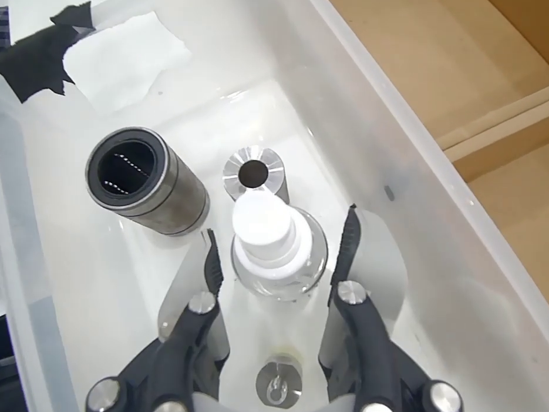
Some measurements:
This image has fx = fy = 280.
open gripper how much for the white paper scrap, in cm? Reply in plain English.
Just about 4.5 cm.

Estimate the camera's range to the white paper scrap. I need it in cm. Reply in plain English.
It's 17.5 cm away.

